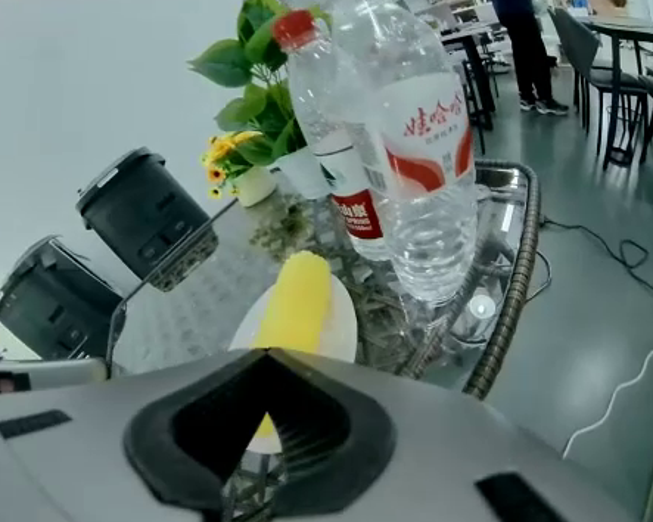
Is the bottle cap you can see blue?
No, the bottle cap is red.
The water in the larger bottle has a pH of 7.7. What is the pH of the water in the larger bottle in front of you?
pH 7.7
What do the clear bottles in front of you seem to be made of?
They seem to be made of clear plastic.
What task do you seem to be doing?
picking up the yellow object
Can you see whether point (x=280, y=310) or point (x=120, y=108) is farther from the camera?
point (x=120, y=108)
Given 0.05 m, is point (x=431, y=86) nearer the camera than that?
No
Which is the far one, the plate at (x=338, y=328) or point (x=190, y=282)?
point (x=190, y=282)
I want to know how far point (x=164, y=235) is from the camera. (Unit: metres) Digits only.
1.013
